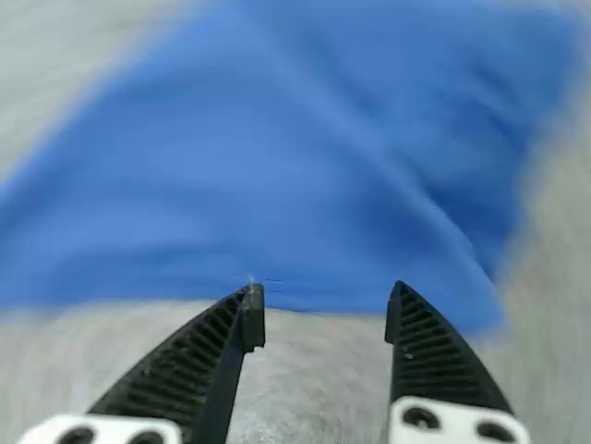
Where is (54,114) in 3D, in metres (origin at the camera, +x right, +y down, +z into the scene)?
(-0.115, -0.052, 0.211)

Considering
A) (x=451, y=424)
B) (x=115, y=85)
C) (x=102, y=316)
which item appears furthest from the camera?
(x=102, y=316)

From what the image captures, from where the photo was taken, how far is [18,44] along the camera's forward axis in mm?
205

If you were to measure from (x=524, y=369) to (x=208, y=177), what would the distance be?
206 millimetres

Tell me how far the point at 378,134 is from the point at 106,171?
0.14m

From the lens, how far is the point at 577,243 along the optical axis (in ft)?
0.73

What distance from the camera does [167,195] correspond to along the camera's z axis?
218 mm

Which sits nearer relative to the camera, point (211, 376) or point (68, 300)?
point (211, 376)

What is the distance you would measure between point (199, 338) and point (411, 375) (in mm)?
48

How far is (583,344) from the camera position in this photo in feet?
0.77

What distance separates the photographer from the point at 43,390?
0.797 feet

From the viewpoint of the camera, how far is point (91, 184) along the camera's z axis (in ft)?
0.71

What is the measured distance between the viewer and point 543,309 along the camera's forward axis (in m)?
0.23

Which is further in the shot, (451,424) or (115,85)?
(115,85)

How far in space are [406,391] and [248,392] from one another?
0.574 ft

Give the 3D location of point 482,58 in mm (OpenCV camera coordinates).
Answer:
(95, -77, 204)

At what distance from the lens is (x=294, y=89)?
207 mm

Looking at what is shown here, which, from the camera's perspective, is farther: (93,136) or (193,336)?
(93,136)

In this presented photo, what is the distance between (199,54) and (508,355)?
0.23 m

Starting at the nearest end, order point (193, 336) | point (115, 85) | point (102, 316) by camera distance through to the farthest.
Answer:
point (193, 336)
point (115, 85)
point (102, 316)

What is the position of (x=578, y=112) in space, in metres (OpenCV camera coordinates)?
(0.146, -0.053, 0.209)

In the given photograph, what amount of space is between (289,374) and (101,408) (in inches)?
6.73

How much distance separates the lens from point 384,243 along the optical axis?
0.22 m
